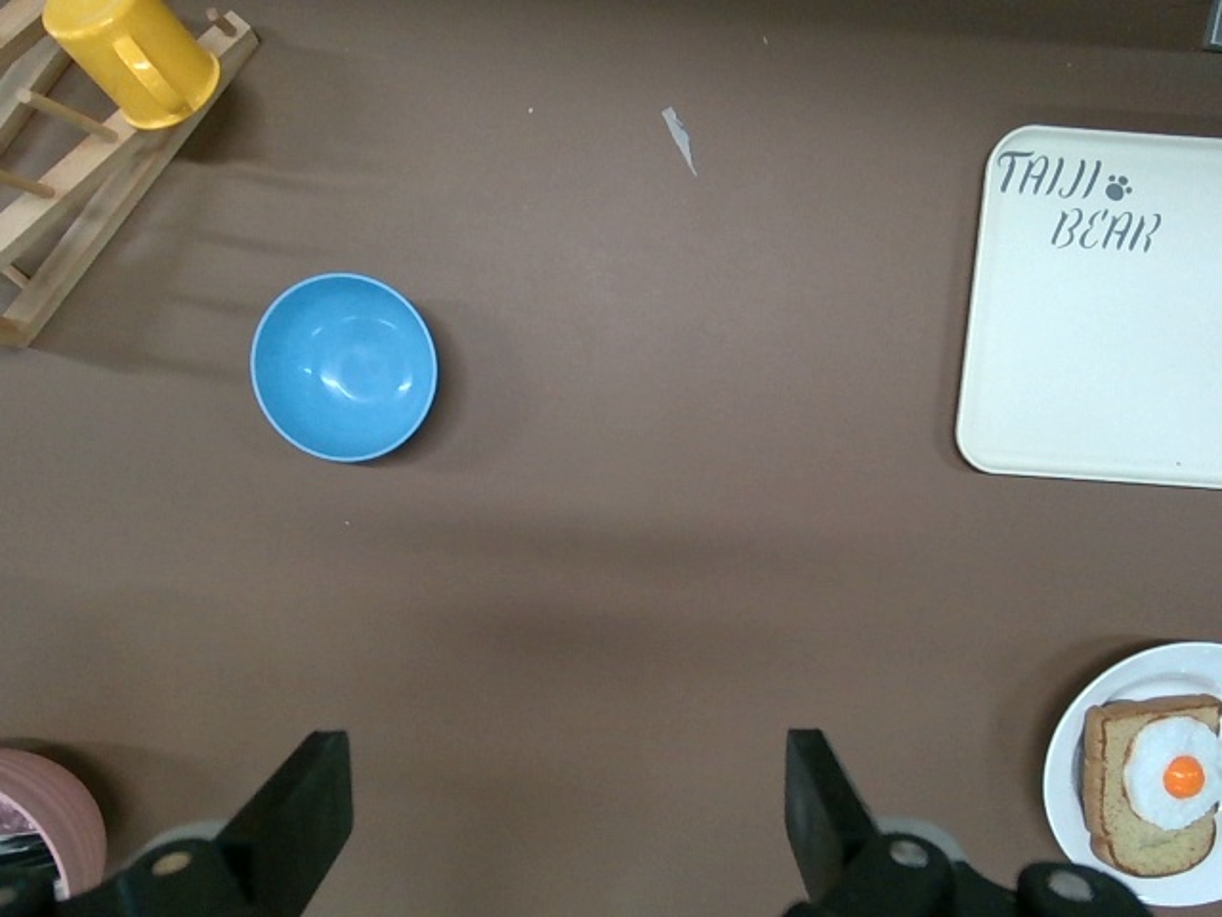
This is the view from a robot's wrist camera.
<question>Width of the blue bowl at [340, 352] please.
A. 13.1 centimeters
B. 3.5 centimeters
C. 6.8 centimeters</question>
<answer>A</answer>
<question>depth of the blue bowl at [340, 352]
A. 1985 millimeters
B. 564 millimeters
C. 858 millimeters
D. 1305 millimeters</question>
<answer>B</answer>
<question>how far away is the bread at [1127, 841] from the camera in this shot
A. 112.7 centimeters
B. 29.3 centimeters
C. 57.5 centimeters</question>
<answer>C</answer>
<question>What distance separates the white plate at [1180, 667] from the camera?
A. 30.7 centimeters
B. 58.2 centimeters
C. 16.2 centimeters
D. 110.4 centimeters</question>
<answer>B</answer>
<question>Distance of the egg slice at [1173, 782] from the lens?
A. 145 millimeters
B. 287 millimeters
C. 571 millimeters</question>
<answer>C</answer>
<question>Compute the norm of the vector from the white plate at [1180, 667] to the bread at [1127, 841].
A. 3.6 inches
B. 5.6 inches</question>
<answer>B</answer>
